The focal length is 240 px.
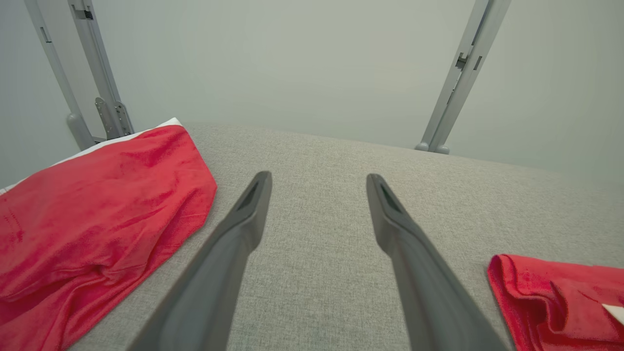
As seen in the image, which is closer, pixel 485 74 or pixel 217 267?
pixel 217 267

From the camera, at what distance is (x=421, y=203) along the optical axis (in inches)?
10.99

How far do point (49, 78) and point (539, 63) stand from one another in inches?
47.67

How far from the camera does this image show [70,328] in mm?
144

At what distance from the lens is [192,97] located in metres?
0.71

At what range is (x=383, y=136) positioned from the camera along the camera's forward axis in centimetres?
71.5

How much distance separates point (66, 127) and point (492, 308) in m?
0.93

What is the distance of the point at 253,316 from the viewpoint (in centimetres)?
17.0

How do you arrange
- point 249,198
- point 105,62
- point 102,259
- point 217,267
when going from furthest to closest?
point 105,62 → point 102,259 → point 249,198 → point 217,267

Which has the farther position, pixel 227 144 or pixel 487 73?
pixel 487 73

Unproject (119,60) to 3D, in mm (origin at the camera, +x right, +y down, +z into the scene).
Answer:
(-554, -309, 664)

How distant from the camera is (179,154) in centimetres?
26.5

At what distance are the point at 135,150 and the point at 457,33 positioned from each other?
681 millimetres

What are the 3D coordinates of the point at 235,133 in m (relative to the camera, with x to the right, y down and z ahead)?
(-0.125, -0.057, 0.394)

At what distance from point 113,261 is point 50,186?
9.6 centimetres

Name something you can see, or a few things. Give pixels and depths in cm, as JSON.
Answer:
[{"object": "wall", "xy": [292, 63], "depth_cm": 62.5}]

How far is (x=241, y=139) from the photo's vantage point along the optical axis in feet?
1.24

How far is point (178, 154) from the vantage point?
264 mm
